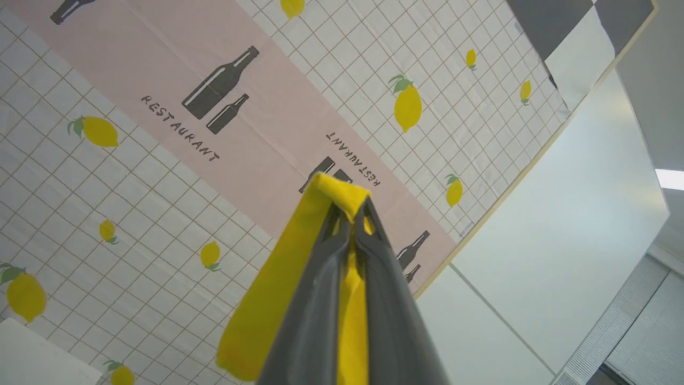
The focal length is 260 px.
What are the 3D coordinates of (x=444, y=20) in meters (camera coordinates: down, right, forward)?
(-0.424, 0.272, 0.672)

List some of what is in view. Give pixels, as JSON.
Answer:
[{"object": "garment", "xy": [267, 305]}]

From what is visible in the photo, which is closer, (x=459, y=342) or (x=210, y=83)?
(x=210, y=83)

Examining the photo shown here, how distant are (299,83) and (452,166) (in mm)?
477

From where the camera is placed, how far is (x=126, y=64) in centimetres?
49.3

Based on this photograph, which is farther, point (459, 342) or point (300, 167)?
point (459, 342)

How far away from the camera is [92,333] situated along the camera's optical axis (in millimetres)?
524

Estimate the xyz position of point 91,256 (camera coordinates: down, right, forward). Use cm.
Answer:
(15.4, -51.1, 51.2)

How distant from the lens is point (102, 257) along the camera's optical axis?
51.6cm

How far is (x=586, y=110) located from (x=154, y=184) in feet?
4.66

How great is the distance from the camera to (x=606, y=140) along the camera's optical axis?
101.1cm

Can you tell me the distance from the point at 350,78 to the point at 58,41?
58.1 centimetres

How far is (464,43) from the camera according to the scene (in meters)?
0.70

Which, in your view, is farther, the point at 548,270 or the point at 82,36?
the point at 548,270

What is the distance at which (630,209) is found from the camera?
104.6 cm

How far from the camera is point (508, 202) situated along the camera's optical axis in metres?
0.91

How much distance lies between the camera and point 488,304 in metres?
0.94

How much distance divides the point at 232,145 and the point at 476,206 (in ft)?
2.39
